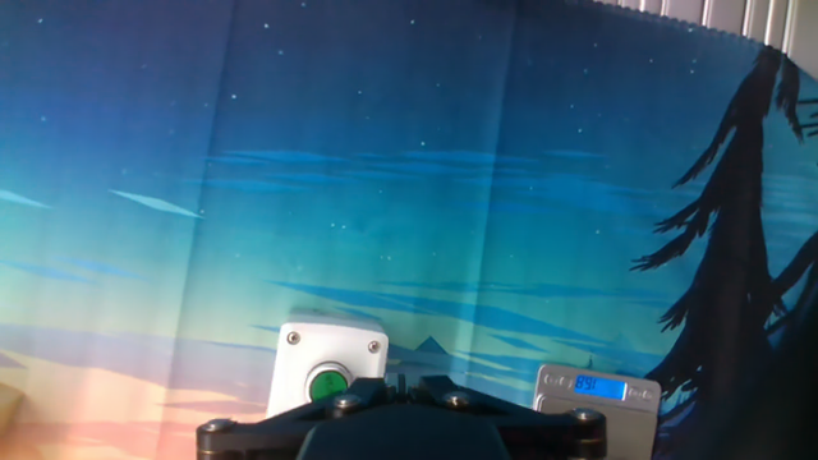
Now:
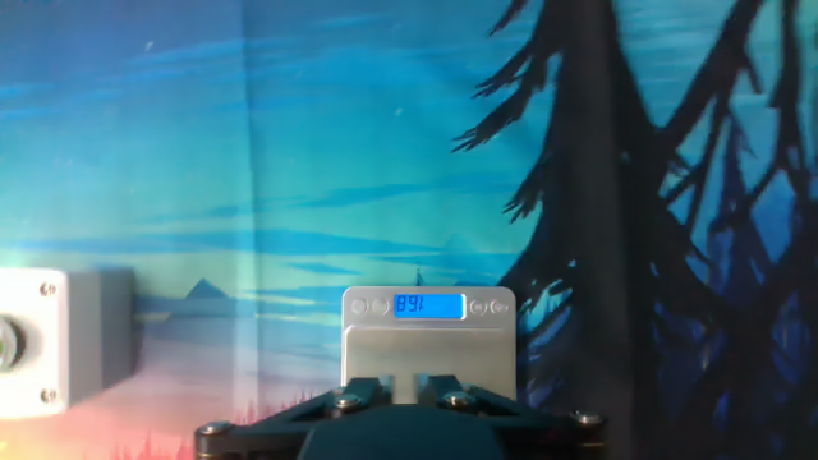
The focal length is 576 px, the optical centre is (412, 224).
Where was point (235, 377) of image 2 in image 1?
hidden
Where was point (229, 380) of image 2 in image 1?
hidden
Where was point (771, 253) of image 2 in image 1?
out of view
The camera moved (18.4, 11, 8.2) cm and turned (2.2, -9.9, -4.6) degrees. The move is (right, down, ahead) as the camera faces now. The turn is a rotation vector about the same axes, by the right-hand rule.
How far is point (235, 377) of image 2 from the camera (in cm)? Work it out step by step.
Same point in image 1: hidden, so can't triangulate
Depth by eye ≈ 34.1 cm
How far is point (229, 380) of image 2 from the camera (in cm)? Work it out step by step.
Same point in image 1: hidden, so can't triangulate
Depth by eye ≈ 34.1 cm
